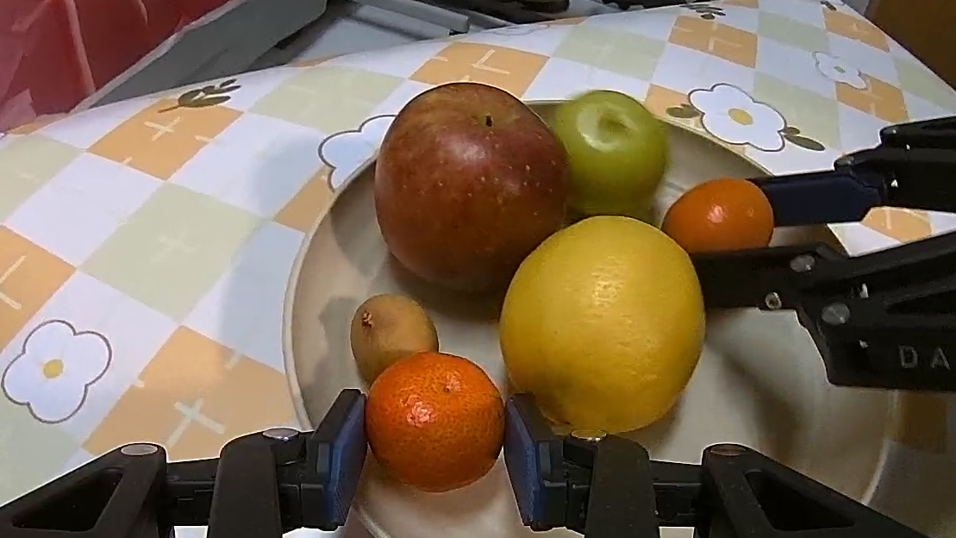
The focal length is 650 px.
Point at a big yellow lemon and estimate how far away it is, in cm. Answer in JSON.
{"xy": [606, 322], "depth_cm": 15.0}
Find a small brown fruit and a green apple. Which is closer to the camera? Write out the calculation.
Small brown fruit: pixel (395, 334), depth ≈ 17.2 cm
Green apple: pixel (610, 148), depth ≈ 21.4 cm
Comparison: 17.2 < 21.4
Answer: small brown fruit
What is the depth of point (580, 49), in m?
0.335
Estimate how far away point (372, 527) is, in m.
0.141
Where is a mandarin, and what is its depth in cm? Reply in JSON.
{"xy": [436, 422], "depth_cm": 14.1}
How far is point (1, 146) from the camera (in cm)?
27.4
